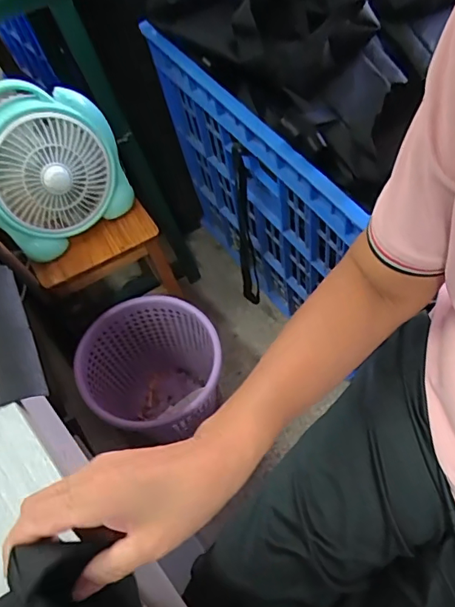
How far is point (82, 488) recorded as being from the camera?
0.929 ft

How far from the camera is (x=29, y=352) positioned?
45.0 cm

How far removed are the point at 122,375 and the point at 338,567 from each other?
75.7 cm

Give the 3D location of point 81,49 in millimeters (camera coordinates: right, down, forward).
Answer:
(-247, -434, 964)

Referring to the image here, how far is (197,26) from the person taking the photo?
91.9 cm

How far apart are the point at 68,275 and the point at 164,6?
0.46m

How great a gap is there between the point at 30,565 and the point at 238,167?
74.6 centimetres

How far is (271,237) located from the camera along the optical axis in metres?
1.00

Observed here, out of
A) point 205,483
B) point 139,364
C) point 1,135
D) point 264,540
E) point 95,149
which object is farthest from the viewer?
point 139,364

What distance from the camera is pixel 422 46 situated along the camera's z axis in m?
0.77

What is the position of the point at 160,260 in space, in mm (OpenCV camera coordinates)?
(-126, -76, 992)

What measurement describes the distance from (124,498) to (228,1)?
0.92 m

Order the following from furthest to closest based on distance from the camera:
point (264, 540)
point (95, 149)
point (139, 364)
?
point (139, 364) > point (95, 149) > point (264, 540)

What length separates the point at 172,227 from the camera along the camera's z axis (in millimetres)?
1291

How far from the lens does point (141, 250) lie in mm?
929

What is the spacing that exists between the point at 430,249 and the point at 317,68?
478 millimetres

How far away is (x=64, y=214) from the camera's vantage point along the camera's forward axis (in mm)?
891

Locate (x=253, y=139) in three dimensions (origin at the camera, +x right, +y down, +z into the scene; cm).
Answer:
(4.8, -25.7, 82.8)

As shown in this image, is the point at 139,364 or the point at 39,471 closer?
the point at 39,471

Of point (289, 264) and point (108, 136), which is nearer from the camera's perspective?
point (108, 136)

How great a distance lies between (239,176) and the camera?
924mm

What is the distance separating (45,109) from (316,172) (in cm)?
40.7

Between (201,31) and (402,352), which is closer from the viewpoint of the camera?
(402,352)
